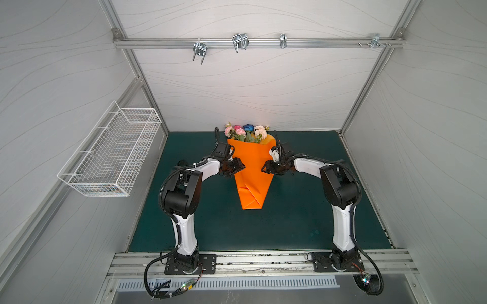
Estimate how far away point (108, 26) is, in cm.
76.1
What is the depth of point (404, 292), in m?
0.709
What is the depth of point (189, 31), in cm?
81.1
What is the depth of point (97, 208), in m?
0.687
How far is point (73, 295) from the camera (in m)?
0.590
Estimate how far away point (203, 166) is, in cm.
63.3
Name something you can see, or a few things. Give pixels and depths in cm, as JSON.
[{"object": "aluminium front rail", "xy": [122, 264], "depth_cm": 76.3}, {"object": "white vent grille", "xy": [187, 284], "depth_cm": 69.4}, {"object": "white wire basket", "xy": [110, 161], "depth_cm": 69.6}, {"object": "right metal bolt clamp", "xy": [375, 40], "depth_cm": 78.4}, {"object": "small metal bracket", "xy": [283, 41], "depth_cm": 80.3}, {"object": "aluminium top crossbar", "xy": [119, 43], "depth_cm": 79.1}]
